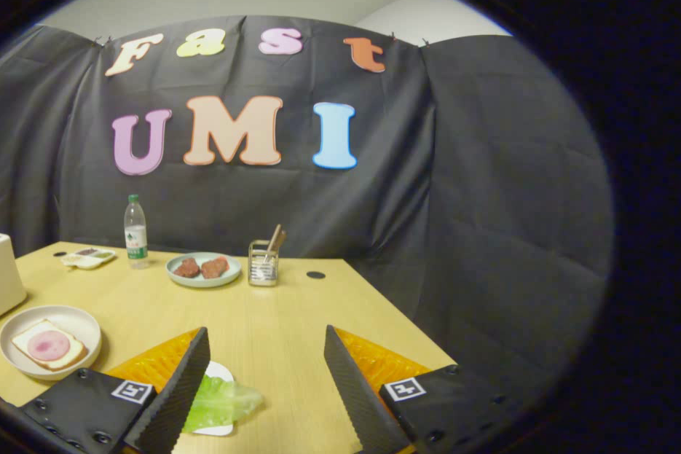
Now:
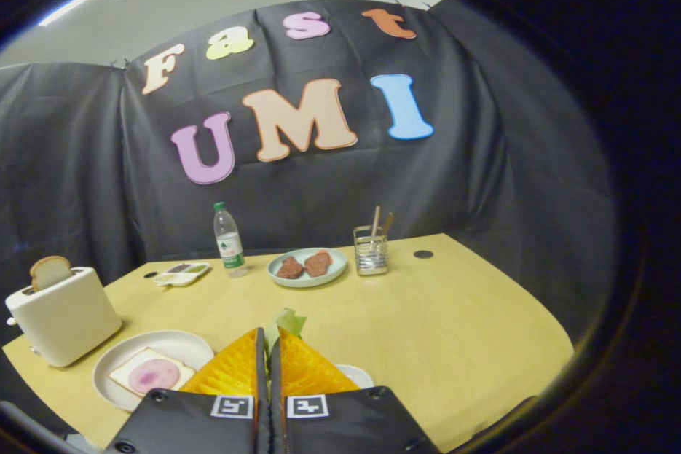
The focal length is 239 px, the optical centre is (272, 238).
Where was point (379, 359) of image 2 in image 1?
[249, 363]
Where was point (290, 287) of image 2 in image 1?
[184, 285]
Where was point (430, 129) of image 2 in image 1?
[353, 161]
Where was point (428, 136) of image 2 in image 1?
[349, 168]
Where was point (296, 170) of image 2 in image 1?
[216, 178]
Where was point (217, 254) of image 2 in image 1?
[123, 244]
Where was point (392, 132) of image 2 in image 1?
[315, 158]
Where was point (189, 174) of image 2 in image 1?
[118, 162]
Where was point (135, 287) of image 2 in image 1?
[44, 263]
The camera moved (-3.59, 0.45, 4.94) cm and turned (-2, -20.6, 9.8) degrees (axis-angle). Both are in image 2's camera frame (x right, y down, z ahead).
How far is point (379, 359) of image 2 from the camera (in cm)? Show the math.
Same point in image 1: (249, 363)
Lens distortion: too large to triangulate
Estimated depth ~ 27.1 cm
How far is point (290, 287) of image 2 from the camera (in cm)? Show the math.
Same point in image 1: (184, 285)
Lens distortion: too large to triangulate
Estimated depth ~ 56.0 cm
